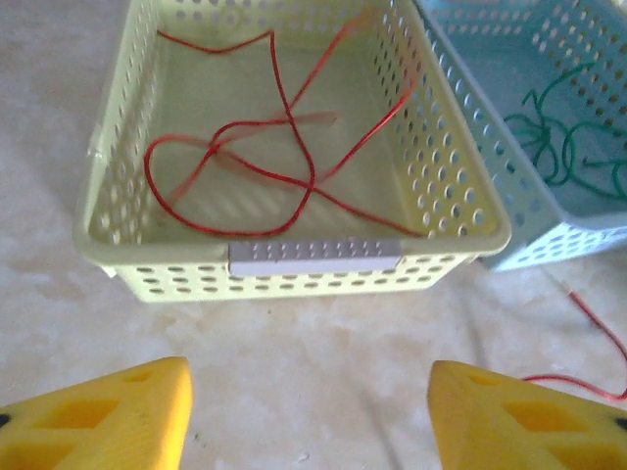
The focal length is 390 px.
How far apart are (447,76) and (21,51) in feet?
1.146

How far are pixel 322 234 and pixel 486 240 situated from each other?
115mm

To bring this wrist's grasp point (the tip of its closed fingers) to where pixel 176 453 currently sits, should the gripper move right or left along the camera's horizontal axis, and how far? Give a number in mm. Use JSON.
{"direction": "left", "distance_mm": 30}

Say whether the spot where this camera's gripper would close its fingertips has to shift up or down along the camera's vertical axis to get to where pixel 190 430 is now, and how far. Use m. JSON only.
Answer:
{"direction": "down", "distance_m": 0.068}

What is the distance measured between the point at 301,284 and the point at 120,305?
109 mm

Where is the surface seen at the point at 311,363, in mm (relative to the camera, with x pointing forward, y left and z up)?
(231, -2, -75)

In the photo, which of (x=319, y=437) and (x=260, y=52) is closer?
(x=319, y=437)

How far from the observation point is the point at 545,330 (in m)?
0.268

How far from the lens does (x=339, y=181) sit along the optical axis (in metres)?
0.302

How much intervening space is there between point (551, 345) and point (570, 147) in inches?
8.22

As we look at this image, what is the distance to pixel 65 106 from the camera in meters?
0.301

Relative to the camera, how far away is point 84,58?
0.331 metres

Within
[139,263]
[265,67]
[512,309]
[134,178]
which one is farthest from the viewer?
[265,67]

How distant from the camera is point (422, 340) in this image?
0.250m

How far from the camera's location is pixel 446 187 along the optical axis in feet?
0.813

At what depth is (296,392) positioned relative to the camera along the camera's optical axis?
0.728 ft

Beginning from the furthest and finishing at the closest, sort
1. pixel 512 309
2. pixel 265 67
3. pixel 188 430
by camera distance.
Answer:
pixel 265 67 > pixel 512 309 > pixel 188 430

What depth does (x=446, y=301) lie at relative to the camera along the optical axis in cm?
26.8

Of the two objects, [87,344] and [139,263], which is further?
[87,344]

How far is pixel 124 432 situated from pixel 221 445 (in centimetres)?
16.1

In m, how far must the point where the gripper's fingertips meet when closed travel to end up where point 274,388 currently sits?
0.139

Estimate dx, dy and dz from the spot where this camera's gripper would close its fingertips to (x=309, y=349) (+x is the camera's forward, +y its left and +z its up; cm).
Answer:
(14.2, 0.0, -3.3)

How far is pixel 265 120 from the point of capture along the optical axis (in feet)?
1.056

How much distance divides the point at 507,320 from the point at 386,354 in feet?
0.314

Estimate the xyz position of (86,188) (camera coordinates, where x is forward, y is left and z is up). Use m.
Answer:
(0.174, 0.100, 0.023)

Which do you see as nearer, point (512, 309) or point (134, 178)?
point (134, 178)

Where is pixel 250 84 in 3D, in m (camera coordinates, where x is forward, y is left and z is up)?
(0.344, 0.051, 0.137)
